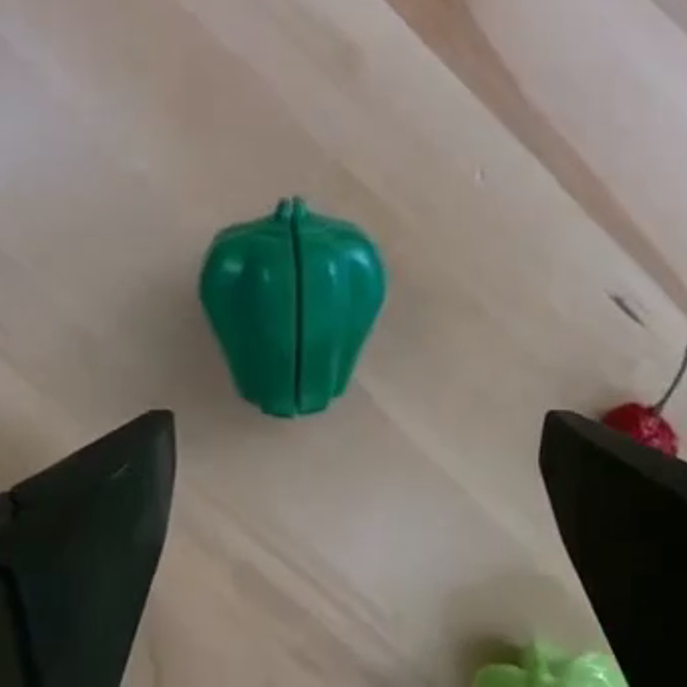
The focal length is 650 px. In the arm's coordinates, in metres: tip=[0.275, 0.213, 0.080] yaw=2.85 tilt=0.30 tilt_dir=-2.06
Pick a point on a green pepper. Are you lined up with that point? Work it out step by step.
Green pepper: pixel (292, 334)
Spot straight below the gripper: (338, 390)
Offset right in the picture ≈ -0.012 m
Offset up in the picture ≈ 0.016 m
Picture right, in the arm's axes = (cos(yaw), sin(yaw)) = (cos(2.85), sin(2.85)) = (-0.958, 0.287)
Picture up, in the arm's axes = (-sin(yaw), cos(yaw)) = (-0.287, -0.958)
Move = offset right * picture right + offset up * picture up = -0.012 * (-0.958, 0.287) + 0.016 * (-0.287, -0.958) = (0.007, -0.019) m
Target = tip + move = (0.275, 0.213) + (0.007, -0.019) = (0.282, 0.194) m
Distance to move = sqrt(0.007^2 + (-0.019)^2) = 0.02025 m
Lined up (within 0.02 m)? 0.02025 >= 0.02, so no
